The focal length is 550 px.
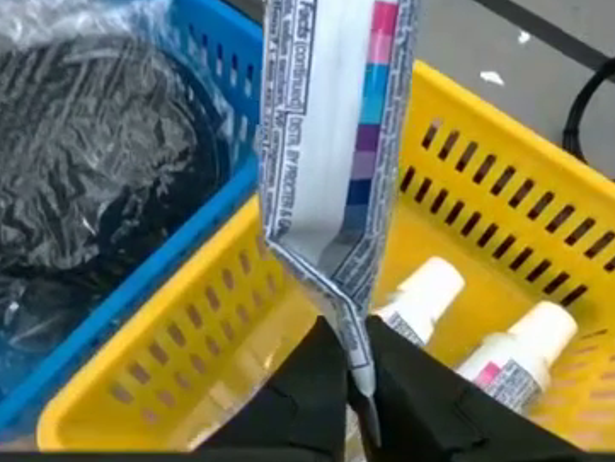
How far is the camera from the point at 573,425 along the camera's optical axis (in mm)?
153

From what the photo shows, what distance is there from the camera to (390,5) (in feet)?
0.274

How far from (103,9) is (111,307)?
10.5 centimetres

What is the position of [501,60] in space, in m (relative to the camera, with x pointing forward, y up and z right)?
(1.394, 0.425, 0.484)

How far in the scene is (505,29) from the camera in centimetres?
144.2

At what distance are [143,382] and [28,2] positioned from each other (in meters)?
0.124

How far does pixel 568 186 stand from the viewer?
0.552 feet

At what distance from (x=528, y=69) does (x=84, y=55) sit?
1.407 meters

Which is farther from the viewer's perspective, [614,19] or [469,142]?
[614,19]

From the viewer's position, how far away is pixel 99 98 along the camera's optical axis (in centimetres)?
16.5

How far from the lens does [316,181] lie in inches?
3.53

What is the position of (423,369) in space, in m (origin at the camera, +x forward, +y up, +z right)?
(0.079, -0.020, 0.017)

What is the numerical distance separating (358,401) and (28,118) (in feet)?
0.416

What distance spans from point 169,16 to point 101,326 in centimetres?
11.1

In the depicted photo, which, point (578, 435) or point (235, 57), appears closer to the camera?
point (578, 435)

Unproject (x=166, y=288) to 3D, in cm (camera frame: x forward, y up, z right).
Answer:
(14.0, -1.5, -3.6)

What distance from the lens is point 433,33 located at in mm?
1424

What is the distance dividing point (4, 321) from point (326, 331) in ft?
0.346

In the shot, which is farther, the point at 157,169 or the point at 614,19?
the point at 614,19

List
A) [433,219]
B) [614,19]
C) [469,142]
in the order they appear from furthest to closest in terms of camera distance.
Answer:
[614,19] > [433,219] > [469,142]

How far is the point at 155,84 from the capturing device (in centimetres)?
17.4

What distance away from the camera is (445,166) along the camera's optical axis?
19.0cm

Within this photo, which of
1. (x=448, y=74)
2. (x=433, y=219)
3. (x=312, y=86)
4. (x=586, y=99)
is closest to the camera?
(x=312, y=86)
